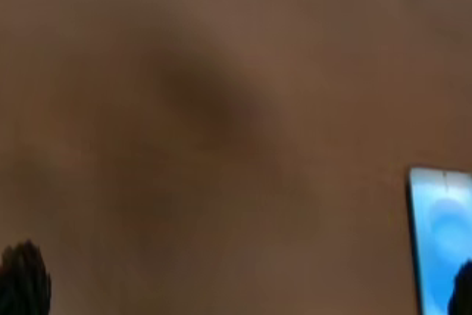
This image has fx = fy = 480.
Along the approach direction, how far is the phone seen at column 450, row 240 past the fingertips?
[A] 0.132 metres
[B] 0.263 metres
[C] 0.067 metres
B
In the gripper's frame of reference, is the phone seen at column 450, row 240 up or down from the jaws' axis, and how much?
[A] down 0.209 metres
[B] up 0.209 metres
A
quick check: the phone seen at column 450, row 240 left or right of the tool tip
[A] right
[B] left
A
